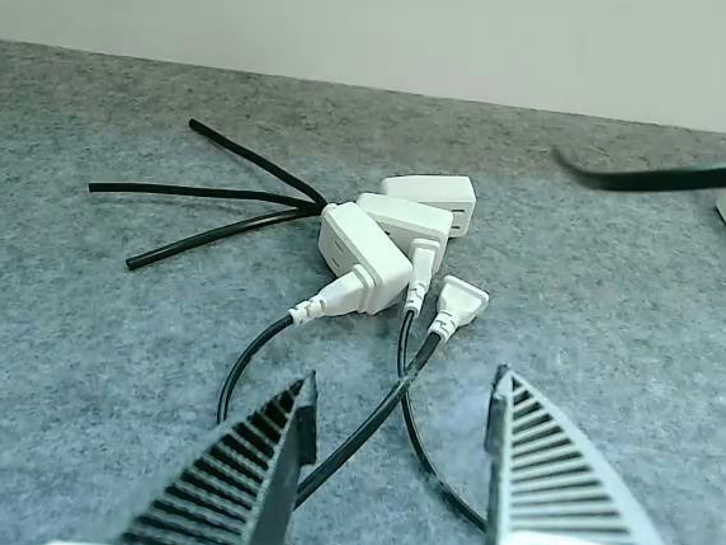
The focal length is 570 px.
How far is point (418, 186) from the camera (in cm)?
29.2
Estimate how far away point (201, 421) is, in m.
0.211
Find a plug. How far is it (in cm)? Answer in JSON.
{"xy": [463, 301], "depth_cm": 26.1}
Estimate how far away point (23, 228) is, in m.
0.266
